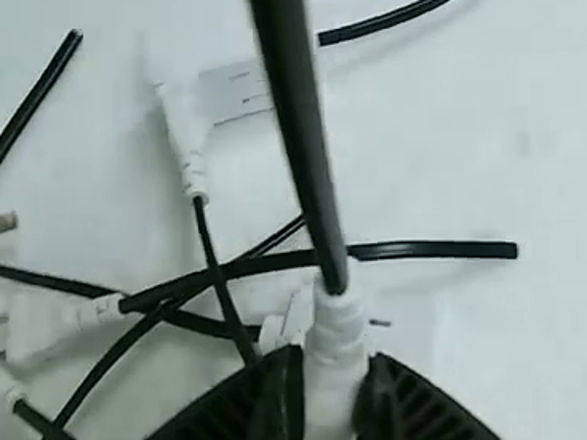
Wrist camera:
Query: Does the camera see the surface at (439, 240) from a shorter distance than the surface at (98, 106)? Answer yes or no.
Result: Yes
Query: Does the camera see the surface at (464, 391) from a shorter distance than the surface at (85, 368)? Answer yes or no.
Result: Yes
Query: Report the depth value at the surface at (386, 0).
Result: 26.2 cm
Query: What's the camera's distance to the surface at (391, 5)?
Result: 26.1 cm
Query: How far does the surface at (131, 176) lie from the point of view of this shot?
Result: 26.2 cm
Query: If you stretched a string from the surface at (439, 240) straight to the surface at (386, 0), how long would it be?
Result: 9.8 cm
